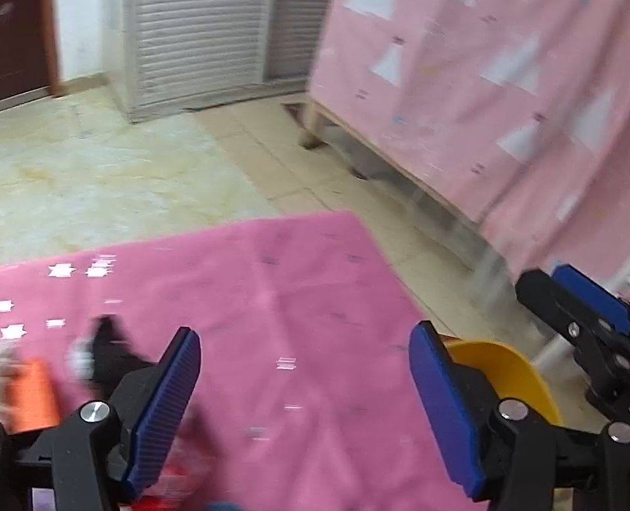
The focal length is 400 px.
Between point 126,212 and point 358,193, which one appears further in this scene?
point 358,193

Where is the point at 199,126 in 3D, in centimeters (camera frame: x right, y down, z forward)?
(-56.9, -63.4, 184.2)

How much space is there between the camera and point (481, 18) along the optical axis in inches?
41.93

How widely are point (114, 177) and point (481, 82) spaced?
1447 mm

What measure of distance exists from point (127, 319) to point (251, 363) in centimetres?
9.8

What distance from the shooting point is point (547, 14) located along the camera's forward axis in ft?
2.969

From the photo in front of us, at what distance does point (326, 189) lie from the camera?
1.664 metres

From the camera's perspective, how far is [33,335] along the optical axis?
9.42 inches

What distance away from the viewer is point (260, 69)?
203.0 cm

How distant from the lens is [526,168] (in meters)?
1.105

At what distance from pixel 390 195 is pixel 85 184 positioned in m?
1.274

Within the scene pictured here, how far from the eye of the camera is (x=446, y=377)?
9.2 centimetres

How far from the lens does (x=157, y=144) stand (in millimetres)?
1689

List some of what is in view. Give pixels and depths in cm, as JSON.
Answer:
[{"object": "yellow bin", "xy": [501, 368], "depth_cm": 46.8}, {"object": "red wrapper", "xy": [168, 489], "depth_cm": 16.5}, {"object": "pink starred tablecloth", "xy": [299, 309], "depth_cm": 30.8}, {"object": "pink curtained bed", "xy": [592, 50], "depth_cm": 83.4}, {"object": "orange box", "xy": [30, 394], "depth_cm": 18.0}]

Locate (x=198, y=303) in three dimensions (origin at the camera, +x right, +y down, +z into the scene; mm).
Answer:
(-88, 37, 294)

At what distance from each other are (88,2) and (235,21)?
0.892m

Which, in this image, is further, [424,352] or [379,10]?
[379,10]
